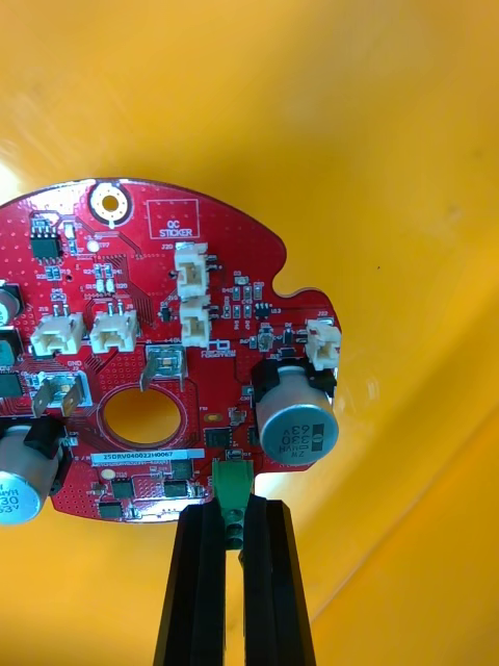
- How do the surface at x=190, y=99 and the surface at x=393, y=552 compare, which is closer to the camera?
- The surface at x=190, y=99
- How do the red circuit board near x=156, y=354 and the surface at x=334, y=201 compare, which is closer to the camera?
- The red circuit board near x=156, y=354
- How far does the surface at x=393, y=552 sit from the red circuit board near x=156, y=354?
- 14.5 centimeters
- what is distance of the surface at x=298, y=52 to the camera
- 10.6 centimeters
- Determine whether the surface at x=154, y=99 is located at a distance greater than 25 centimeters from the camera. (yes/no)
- No
